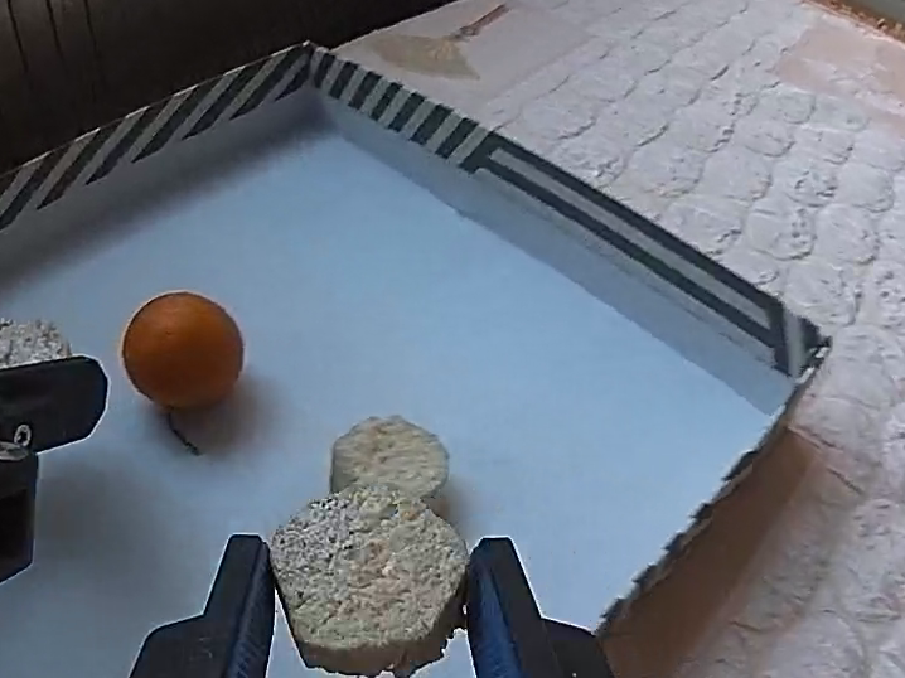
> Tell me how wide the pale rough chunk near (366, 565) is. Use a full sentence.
The width of the pale rough chunk near (366, 565) is 2.8 centimeters.
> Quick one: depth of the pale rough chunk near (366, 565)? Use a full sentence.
The camera sees the pale rough chunk near (366, 565) at a depth of 11.4 centimeters.
